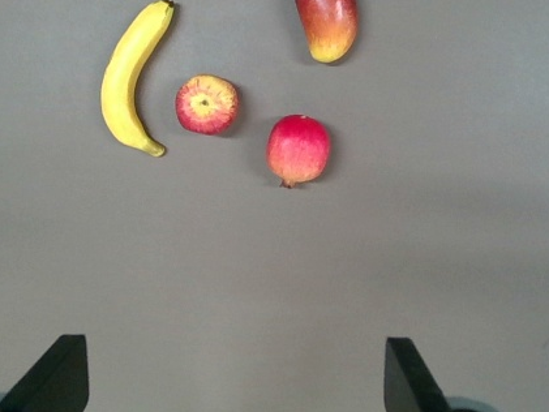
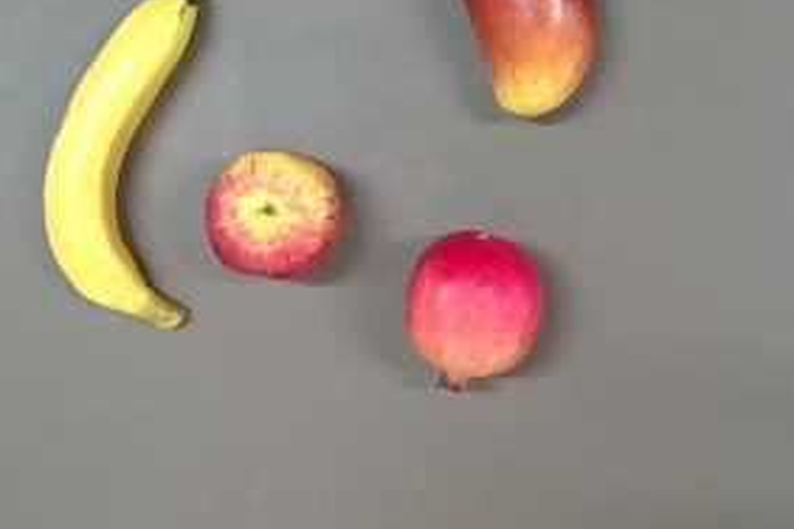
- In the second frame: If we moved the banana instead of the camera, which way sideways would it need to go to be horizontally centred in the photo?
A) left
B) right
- B)
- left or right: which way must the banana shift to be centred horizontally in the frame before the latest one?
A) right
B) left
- A)
